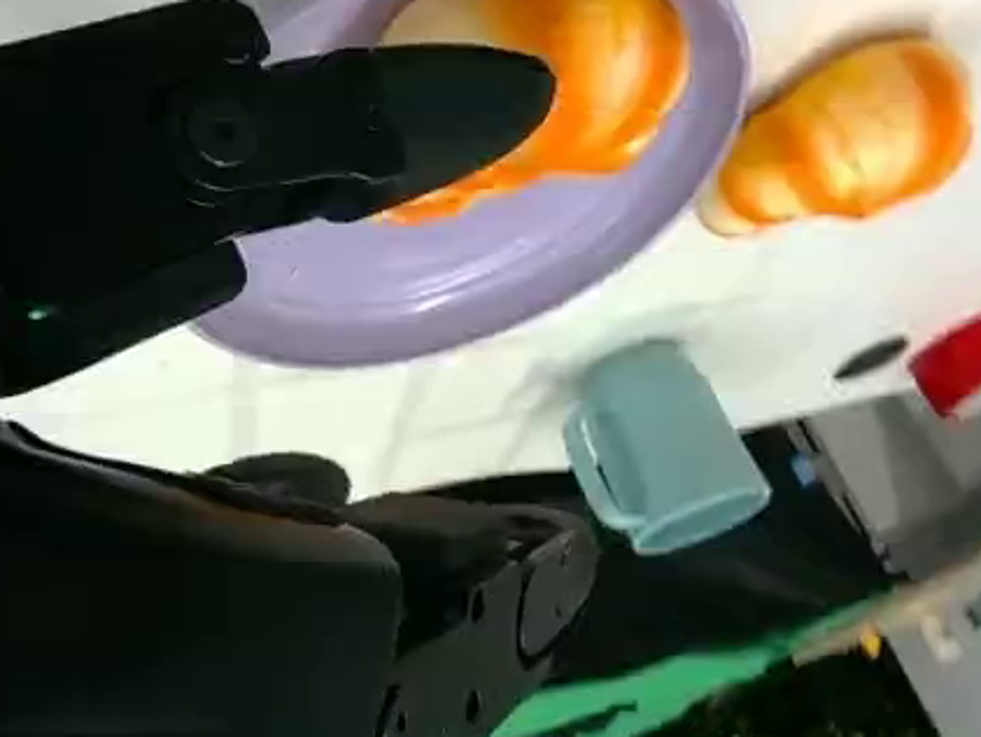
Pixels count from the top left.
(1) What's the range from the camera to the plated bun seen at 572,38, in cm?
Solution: 22.6 cm, roughly.
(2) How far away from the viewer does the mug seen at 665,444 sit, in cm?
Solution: Roughly 46.5 cm from the viewpoint.
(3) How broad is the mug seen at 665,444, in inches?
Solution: I'd estimate 3.4 in.
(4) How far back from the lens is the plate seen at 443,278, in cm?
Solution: It's roughly 35.8 cm from the lens.
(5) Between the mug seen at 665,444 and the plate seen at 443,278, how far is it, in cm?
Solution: The distance is about 17.5 cm.
